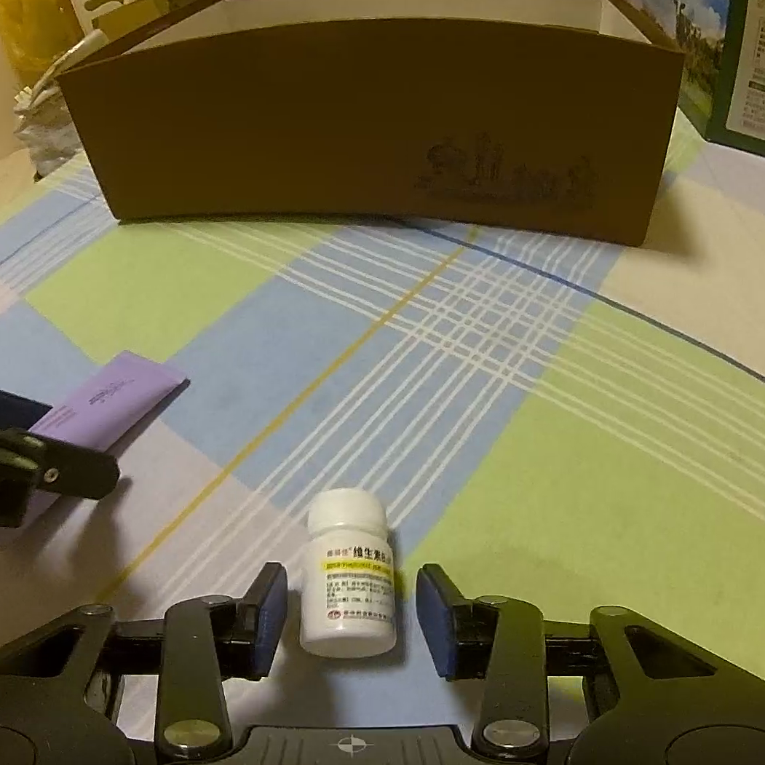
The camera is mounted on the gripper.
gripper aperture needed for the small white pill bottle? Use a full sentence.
Edge to edge, the small white pill bottle spans 2.3 cm.
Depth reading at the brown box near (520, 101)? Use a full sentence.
The distance from the camera to the brown box near (520, 101) is 20.8 cm.
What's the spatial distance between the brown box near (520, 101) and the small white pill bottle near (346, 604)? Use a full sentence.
The segment joining the brown box near (520, 101) and the small white pill bottle near (346, 604) has a length of 22.9 cm.
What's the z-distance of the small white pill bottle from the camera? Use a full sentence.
The depth of the small white pill bottle is 12.6 cm.
